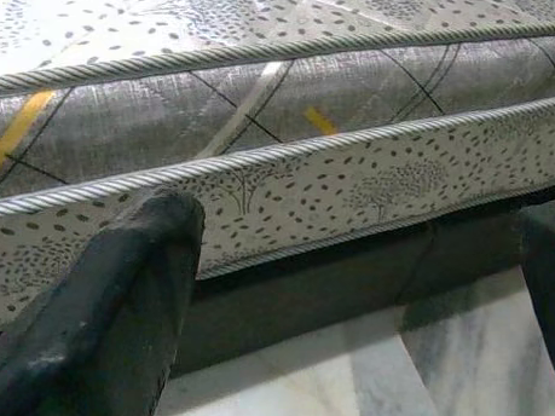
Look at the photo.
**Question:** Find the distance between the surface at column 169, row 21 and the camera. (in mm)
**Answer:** about 357 mm

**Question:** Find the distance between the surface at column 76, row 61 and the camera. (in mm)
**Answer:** about 317 mm

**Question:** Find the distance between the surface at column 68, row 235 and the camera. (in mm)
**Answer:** about 347 mm

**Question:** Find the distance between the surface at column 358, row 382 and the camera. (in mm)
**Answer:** about 633 mm

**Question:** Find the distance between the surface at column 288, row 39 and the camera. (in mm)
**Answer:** about 360 mm

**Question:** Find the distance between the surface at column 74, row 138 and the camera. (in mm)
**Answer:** about 310 mm

